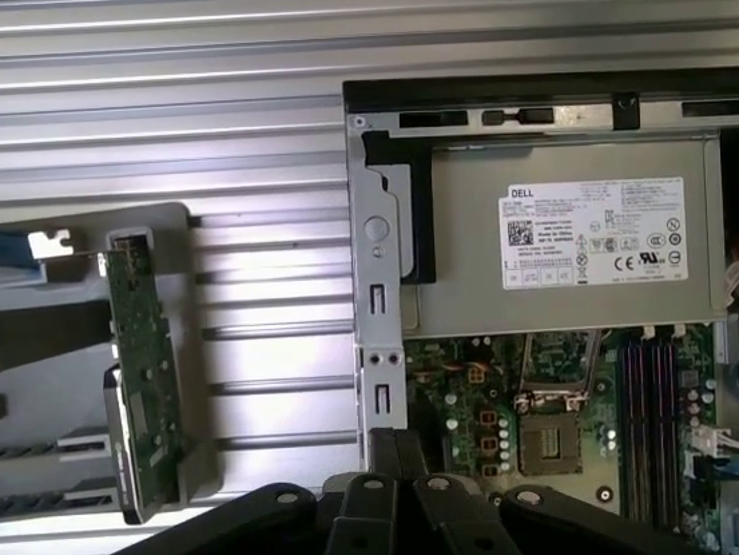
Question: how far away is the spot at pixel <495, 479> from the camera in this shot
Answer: About 36.2 cm.

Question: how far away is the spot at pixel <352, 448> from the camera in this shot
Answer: About 37.0 cm.

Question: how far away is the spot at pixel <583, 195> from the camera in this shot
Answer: About 21.8 cm.

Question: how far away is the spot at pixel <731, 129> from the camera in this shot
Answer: About 21.4 cm.

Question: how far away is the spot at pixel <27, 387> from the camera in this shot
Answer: About 35.8 cm.

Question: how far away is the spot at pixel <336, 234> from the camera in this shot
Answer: About 36.8 cm.

